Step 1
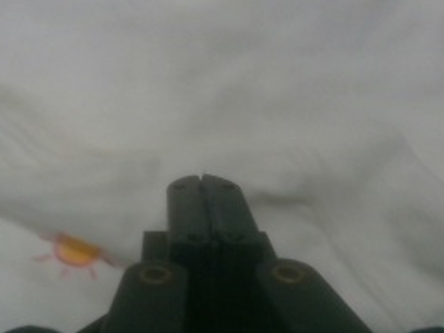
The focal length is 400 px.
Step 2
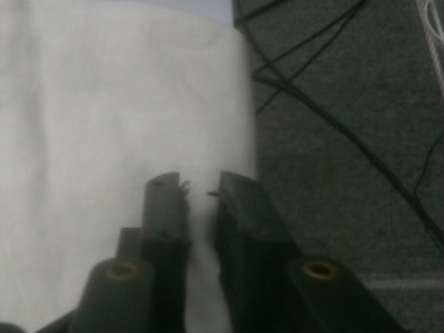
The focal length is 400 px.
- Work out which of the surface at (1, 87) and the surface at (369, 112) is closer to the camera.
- the surface at (1, 87)
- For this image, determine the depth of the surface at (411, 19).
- about 97.1 cm
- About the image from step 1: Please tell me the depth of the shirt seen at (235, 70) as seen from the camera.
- about 15.7 cm
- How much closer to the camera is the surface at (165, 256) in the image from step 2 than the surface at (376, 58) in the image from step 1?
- 9.2 cm
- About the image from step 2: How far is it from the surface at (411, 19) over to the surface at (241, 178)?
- about 102.2 cm
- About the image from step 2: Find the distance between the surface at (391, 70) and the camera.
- about 92.5 cm
